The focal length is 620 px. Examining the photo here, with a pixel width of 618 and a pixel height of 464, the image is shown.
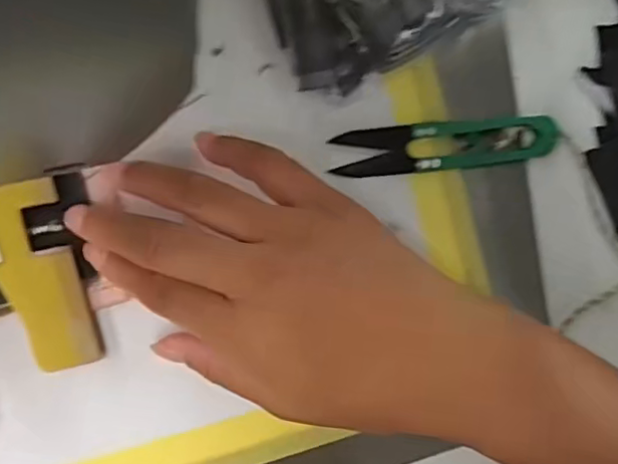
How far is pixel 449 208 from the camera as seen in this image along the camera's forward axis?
0.298m

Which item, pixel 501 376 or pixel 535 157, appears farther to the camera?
pixel 535 157

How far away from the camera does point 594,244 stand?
306 mm

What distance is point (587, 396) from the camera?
0.237 m

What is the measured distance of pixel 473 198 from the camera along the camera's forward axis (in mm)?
306

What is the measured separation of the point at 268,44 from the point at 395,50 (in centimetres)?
5.6

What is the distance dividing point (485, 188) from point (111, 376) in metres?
0.193

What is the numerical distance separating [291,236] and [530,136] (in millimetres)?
146

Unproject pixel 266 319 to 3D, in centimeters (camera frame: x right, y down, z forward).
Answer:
(-1.5, 3.2, 21.8)

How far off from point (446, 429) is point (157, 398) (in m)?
0.131

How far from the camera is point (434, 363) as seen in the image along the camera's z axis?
22.3cm

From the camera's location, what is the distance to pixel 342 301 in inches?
8.72

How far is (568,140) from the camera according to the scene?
1.019 ft

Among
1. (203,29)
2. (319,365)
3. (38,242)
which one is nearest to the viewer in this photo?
(319,365)

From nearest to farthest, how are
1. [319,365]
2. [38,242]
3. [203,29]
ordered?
1. [319,365]
2. [38,242]
3. [203,29]

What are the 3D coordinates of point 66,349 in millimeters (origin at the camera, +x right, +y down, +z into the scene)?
(-101, 49, 253)

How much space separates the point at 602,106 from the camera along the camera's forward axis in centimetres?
31.5

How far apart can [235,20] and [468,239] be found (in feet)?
0.470

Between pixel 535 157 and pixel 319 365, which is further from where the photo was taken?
pixel 535 157

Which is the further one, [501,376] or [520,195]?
[520,195]

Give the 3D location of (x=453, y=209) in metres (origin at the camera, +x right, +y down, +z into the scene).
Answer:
(0.067, -0.008, 0.298)

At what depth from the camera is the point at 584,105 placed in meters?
0.314

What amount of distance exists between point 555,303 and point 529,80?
0.349ft
